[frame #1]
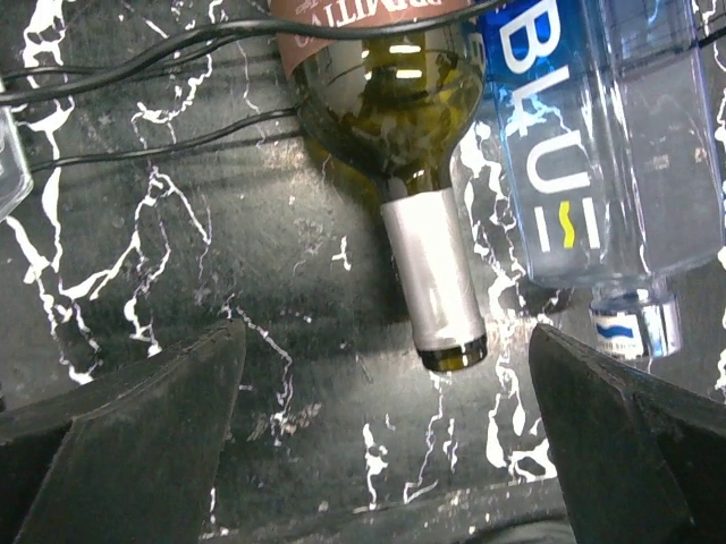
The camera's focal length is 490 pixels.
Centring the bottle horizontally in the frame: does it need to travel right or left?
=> left
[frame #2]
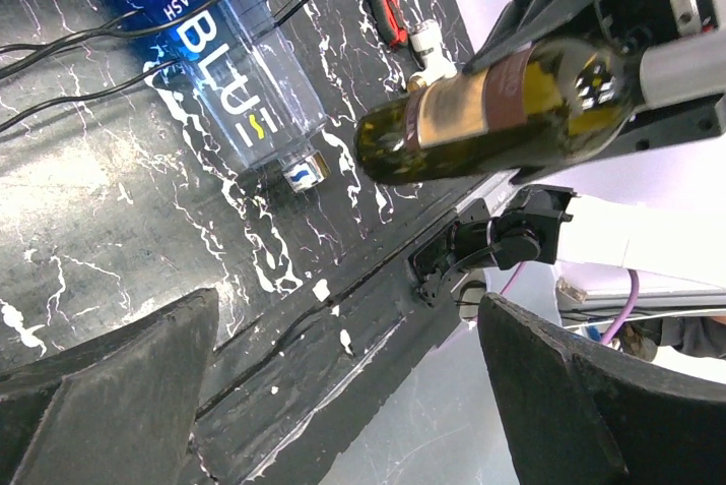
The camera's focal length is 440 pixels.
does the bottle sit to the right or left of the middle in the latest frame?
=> right
